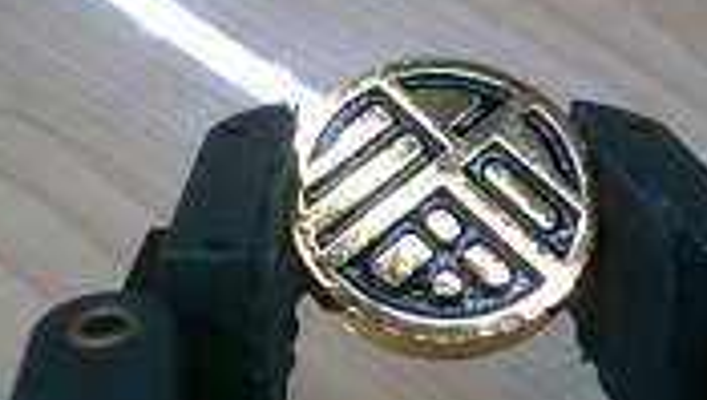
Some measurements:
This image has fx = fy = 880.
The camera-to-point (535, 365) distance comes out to 15.6 cm.
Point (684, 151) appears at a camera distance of 8.6 cm.
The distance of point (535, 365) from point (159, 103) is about 9.1 cm.
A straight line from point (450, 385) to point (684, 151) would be 8.0 cm long.
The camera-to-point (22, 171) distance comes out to 17.7 cm.
